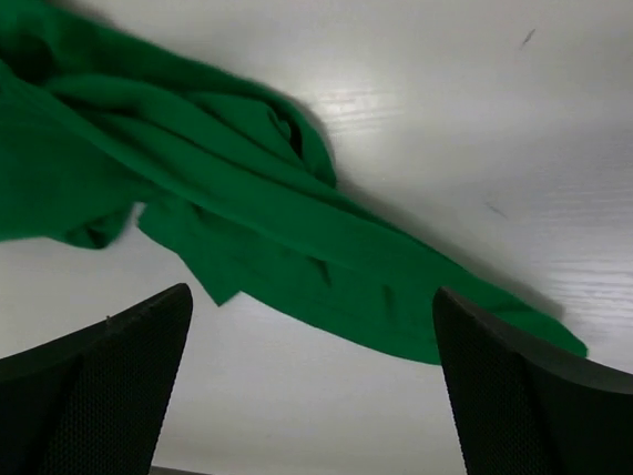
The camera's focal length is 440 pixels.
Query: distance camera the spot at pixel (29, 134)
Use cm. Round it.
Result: ~29 cm
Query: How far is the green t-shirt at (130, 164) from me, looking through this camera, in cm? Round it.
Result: ~28 cm
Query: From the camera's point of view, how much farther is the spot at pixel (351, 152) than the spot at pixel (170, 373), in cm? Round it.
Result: ~14 cm
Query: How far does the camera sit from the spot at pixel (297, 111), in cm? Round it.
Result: ~27 cm
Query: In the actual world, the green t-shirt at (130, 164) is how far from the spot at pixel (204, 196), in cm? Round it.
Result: ~5 cm
